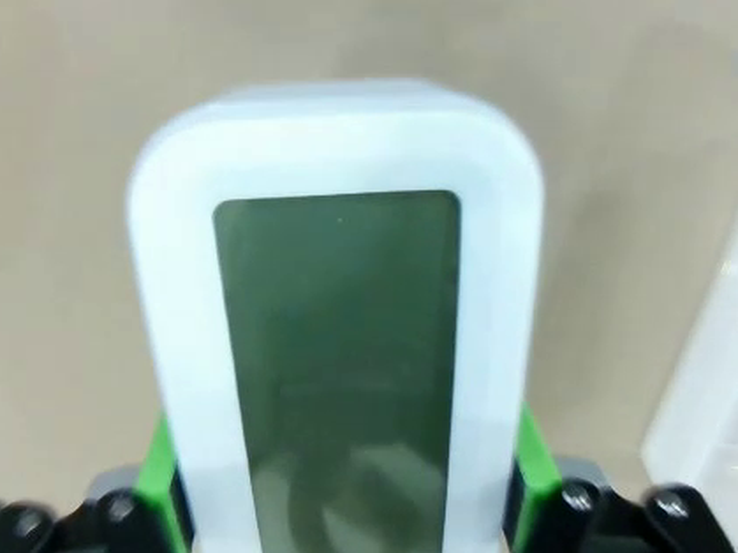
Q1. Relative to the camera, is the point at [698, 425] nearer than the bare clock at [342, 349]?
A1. no

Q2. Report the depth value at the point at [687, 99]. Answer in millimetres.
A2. 403 millimetres

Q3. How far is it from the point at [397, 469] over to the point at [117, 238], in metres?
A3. 0.35 metres

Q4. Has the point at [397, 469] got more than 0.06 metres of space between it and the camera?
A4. yes

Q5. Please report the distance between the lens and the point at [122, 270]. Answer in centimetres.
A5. 42 centimetres

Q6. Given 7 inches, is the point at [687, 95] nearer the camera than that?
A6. no

